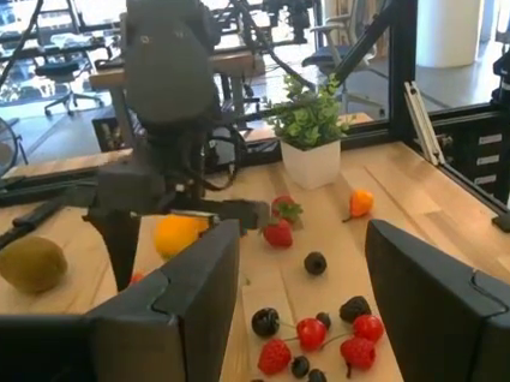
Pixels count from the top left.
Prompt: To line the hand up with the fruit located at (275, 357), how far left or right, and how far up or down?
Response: 0.9 centimeters to the left, 18.7 centimeters down

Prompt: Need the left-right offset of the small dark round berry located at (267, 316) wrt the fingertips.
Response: 1.7 centimeters to the left

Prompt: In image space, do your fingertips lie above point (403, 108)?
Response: no

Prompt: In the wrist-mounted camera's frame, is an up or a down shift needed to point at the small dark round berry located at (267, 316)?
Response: down

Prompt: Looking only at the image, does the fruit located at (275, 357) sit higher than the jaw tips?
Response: no

